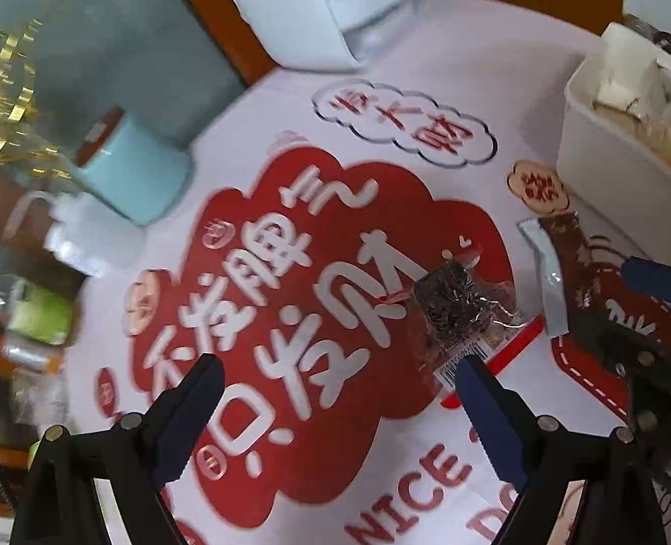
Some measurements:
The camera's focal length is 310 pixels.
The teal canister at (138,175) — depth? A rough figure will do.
Roughly 29 centimetres.
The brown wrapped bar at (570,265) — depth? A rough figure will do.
Roughly 16 centimetres.
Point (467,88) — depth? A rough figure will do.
Roughly 27 centimetres.
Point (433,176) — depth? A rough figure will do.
Roughly 24 centimetres.
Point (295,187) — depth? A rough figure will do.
Roughly 28 centimetres.
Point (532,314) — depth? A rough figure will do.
Roughly 17 centimetres.
